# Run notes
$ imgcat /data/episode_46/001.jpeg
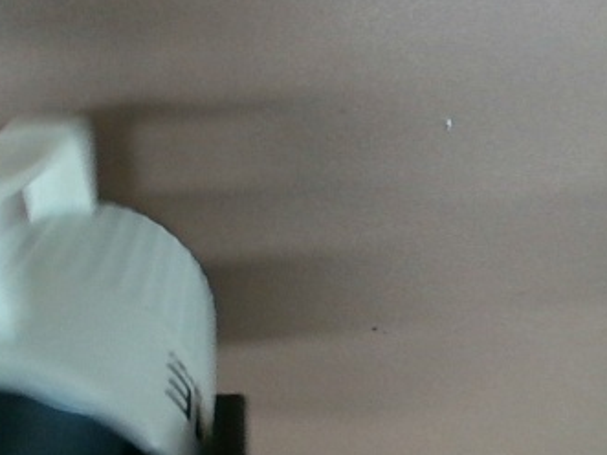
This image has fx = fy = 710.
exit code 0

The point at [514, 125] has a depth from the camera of 216 millimetres.
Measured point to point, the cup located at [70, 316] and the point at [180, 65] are 85 millimetres apart.
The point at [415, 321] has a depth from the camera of 239 millimetres.
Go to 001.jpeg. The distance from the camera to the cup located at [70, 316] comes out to 150 millimetres.
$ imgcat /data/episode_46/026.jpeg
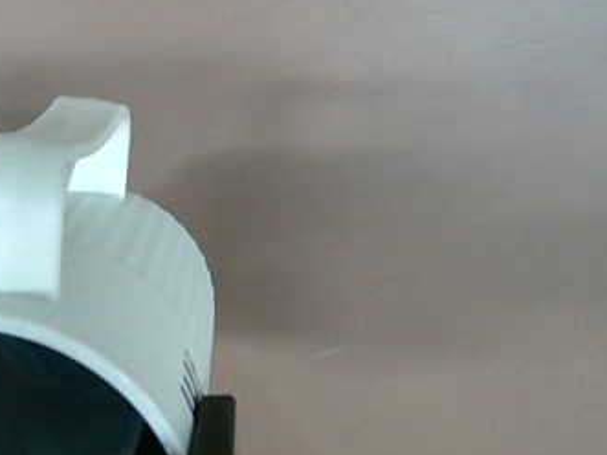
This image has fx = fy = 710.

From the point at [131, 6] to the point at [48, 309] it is 162 millimetres.
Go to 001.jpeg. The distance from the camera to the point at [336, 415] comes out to 251 millimetres.
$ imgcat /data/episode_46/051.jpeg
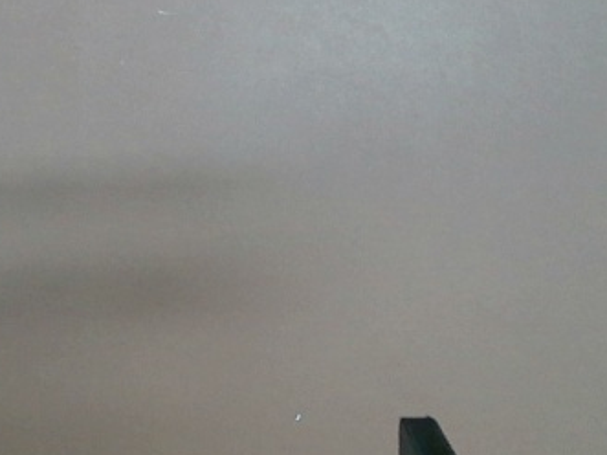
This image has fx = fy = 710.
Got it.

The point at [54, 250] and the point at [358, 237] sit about 267 millimetres from each other.
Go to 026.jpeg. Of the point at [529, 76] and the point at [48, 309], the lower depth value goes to the point at [48, 309].
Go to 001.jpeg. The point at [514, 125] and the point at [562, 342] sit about 78 millimetres from each other.
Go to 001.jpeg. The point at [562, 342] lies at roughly 246 millimetres from the camera.
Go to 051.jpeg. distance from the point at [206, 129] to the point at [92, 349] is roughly 223 millimetres
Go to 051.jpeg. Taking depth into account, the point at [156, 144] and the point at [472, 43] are 280 millimetres apart.
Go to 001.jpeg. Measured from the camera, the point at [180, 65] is 201 millimetres away.
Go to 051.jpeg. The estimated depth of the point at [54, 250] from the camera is 611 millimetres.
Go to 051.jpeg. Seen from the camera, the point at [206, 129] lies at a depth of 600 millimetres.
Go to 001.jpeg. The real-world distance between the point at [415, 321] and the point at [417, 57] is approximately 87 millimetres.
